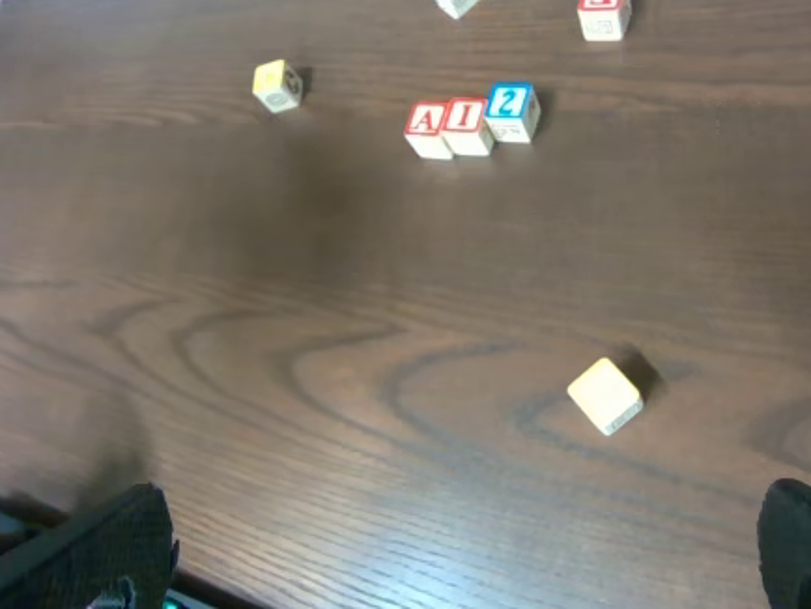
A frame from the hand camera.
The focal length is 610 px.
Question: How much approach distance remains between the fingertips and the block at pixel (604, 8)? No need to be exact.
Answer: 41 centimeters

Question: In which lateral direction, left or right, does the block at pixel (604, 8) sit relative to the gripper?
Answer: Right

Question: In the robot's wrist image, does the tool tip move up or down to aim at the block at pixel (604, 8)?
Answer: Up

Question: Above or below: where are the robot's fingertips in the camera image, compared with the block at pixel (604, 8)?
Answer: Below

